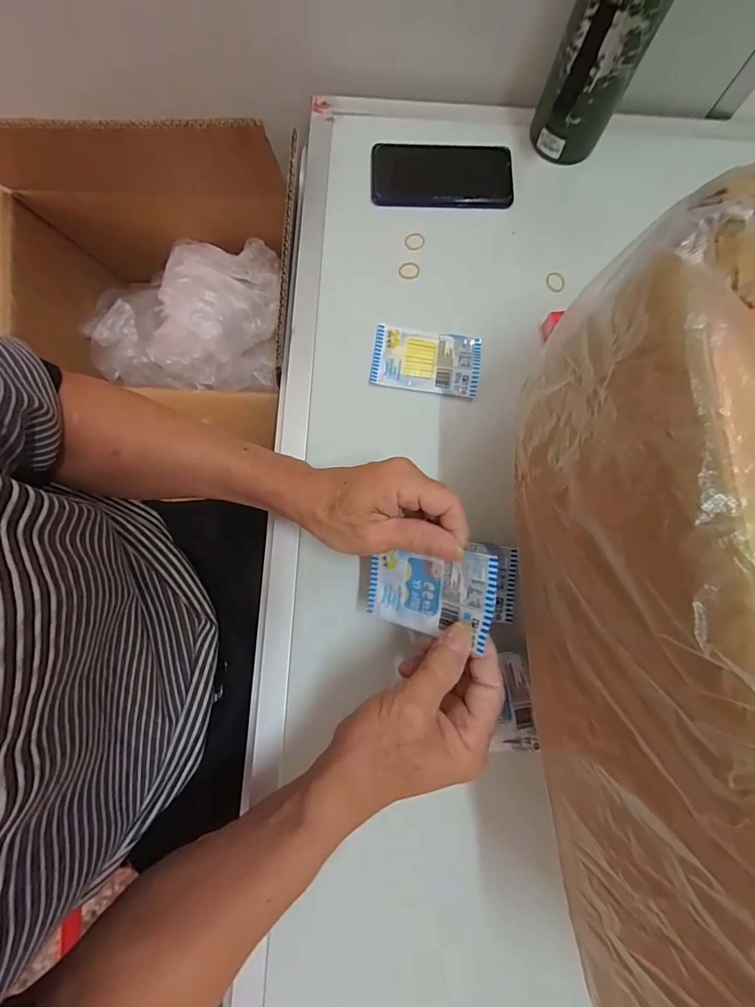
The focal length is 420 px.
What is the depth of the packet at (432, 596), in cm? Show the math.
Edges: (366, 602), (496, 602)
True size parallel to the image plane ≈ 9.4 cm
Size in the image = 496 - 366 = 130 px
Distance = focal length · true size / size in the image = 420 · 9.4 / 130 = 30.4 cm
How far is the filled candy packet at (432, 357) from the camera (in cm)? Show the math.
Edges: (372, 353), (479, 369)
True size parallel to the image plane ≈ 10.6 cm
Size in the image = √((479 - 372)² + (369 - 353)²) = 108 px
Distance = focal length · true size / size in the image = 420 · 10.6 / 108 = 41.2 cm
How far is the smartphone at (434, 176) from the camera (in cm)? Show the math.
Edges: (371, 174), (512, 178)
True size parallel to the image plane ≈ 15.2 cm
Size in the image = √((512 - 371)² + (178 - 174)²) = 141 px
Distance = focal length · true size / size in the image = 420 · 15.2 / 141 = 45.3 cm
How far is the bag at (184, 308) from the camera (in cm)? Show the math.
Edges: (84, 328), (276, 328)
True size parallel to the image plane ≈ 28.4 cm
Size in the image = 276 - 84 = 192 px
Distance = focal length · true size / size in the image = 420 · 28.4 / 192 = 62.1 cm
